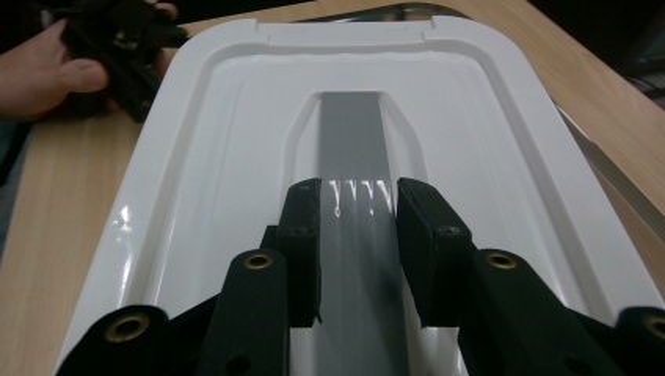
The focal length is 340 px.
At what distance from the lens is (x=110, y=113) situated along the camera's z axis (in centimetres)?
34.0

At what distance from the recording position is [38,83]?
265 mm

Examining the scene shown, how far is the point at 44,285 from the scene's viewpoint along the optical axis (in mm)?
243

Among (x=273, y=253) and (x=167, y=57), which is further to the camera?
(x=167, y=57)

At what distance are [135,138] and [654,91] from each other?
1.728 m

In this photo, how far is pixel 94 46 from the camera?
0.831ft

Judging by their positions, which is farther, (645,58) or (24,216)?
(645,58)

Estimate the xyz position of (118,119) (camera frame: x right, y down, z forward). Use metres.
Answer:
(-0.211, -0.067, 0.335)

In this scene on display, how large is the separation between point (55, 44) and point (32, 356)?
219 millimetres

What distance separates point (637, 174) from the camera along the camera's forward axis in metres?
0.293

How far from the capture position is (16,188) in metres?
0.298

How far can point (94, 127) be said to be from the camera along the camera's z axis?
1.080ft

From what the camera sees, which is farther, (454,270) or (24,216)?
(24,216)

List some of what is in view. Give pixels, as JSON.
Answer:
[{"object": "grey strip", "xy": [353, 149]}]

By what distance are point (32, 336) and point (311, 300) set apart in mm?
253

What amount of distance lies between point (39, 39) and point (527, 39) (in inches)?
19.03

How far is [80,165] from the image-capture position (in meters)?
0.303

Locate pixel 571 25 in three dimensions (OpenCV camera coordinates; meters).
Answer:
(0.760, -0.513, 1.071)
